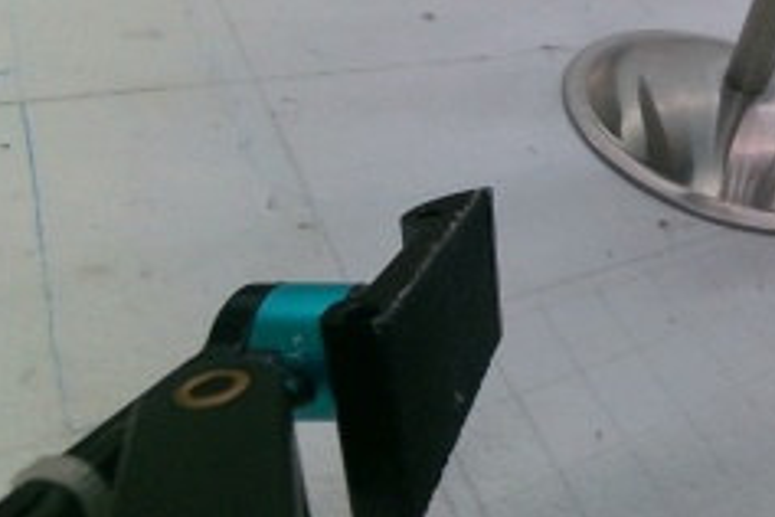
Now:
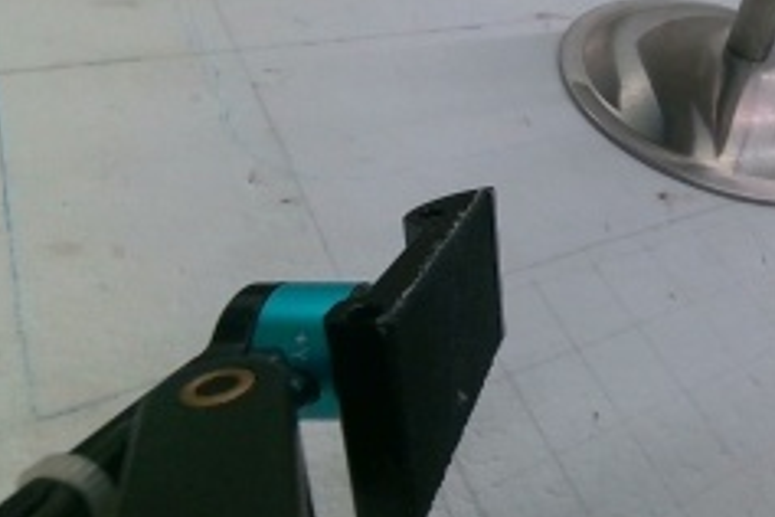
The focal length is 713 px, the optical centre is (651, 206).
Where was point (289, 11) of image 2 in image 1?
[305, 42]
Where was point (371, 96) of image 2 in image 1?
[383, 125]
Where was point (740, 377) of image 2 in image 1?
[737, 399]
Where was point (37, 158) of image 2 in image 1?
[67, 183]
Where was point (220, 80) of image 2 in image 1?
[240, 109]
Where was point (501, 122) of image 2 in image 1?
[508, 151]
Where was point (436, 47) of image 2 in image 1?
[446, 78]
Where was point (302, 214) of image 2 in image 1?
[318, 239]
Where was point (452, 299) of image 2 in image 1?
on the gripper
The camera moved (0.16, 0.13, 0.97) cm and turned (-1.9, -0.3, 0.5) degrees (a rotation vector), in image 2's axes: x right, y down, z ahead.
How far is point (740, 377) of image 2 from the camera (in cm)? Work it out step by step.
In image 1: (737, 399)
Lens distortion: small
Corrected for the turn = (737, 399) rotated by (1.9, 0.3, -0.5) degrees = (742, 373)
Shift in y = 373 - 377 = -4 px, too small to triangulate
Estimated depth ≈ 19.5 cm
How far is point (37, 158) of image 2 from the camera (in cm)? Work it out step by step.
In image 1: (67, 183)
Lens distortion: small
Corrected for the turn = (67, 183) rotated by (1.9, 0.3, -0.5) degrees = (72, 165)
Shift in x = 72 - 37 = 35 px
Pixels from centre = 72 - 651 = -579 px
Depth = (focal length * move right - pixels from centre * move ahead) / shift = (713 * 0.16 - (-579) * 0.97) / 35 = (114.08 - (-561.63)) / 35 = 675.71 / 35 = 19.3 cm
